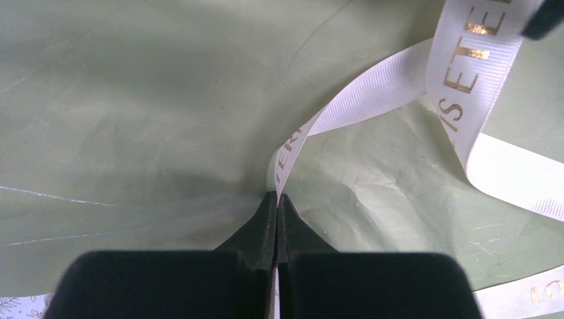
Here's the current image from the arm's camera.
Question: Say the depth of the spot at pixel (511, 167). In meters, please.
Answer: 0.134

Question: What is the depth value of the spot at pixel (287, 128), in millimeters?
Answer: 130

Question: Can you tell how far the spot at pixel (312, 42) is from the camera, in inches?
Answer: 4.6

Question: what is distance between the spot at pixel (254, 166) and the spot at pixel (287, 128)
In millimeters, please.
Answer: 24

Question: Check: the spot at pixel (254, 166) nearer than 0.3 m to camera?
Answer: Yes.

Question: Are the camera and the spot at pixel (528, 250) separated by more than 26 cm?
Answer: No.

